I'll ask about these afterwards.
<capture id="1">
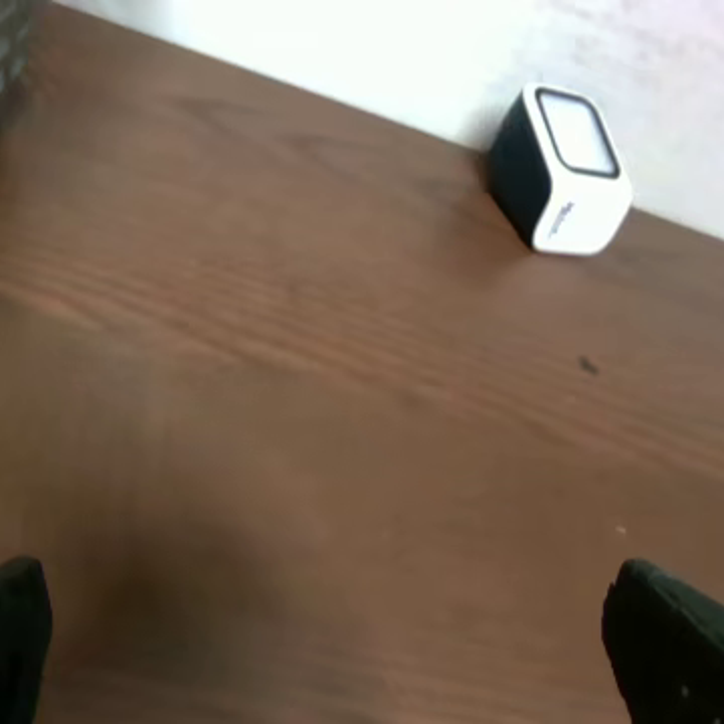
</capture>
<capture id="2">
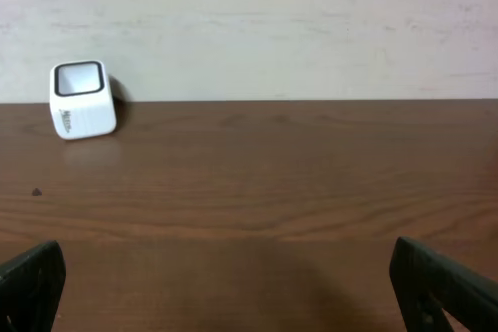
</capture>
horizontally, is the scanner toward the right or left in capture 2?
Left

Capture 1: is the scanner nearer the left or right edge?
Right

